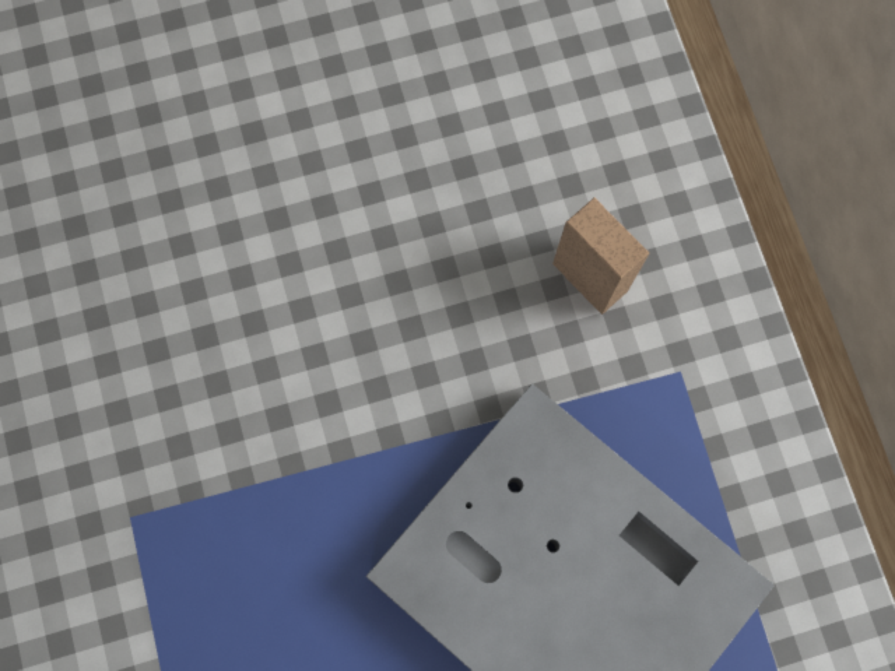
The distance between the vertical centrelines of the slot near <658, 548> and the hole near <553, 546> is 6.1 cm.
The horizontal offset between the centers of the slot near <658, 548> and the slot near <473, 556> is 10.7 cm.
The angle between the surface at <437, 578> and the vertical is 90 deg.
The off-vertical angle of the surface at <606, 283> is 0 deg.
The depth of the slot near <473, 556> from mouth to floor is 0.6 cm.
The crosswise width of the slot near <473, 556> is 1.5 cm.
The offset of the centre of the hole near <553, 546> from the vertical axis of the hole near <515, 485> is 4.1 cm.
